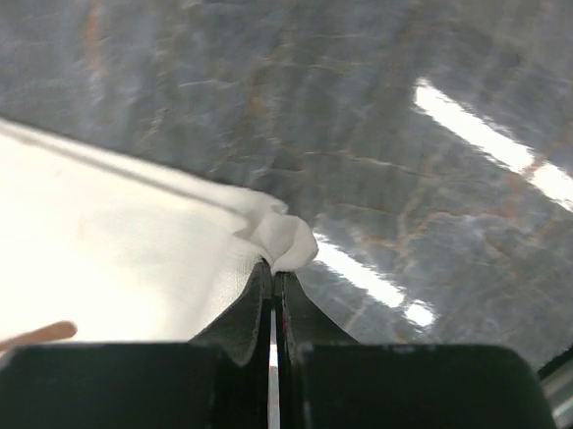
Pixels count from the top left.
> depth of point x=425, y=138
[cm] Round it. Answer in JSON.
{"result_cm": 17}
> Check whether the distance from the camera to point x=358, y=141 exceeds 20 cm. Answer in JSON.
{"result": false}
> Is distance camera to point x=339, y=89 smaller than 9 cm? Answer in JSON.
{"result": false}
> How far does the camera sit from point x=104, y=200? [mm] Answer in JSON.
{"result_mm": 210}
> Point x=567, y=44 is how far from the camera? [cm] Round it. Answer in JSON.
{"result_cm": 15}
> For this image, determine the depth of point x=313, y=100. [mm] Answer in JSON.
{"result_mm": 172}
